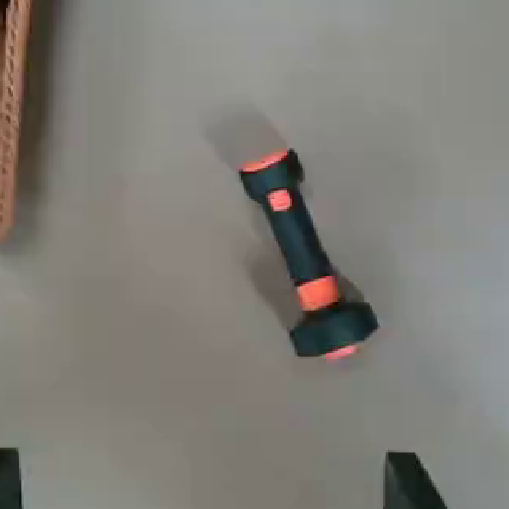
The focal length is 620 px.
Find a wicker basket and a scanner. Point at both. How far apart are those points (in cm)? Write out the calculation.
Wicker basket: at (8, 75), depth ≈ 46.9 cm
Scanner: at (300, 259), depth ≈ 48.9 cm
Gap in the image plane ≈ 26.4 cm
Depth gap = 48.9 − 46.9 = 2.0 cm
Total distance = √(gap in the image plane² + depth gap²) = √(26.4² + 2.0²) = 26.5 cm
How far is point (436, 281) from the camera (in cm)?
55.4
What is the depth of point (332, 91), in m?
0.517
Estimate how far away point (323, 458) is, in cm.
60.8
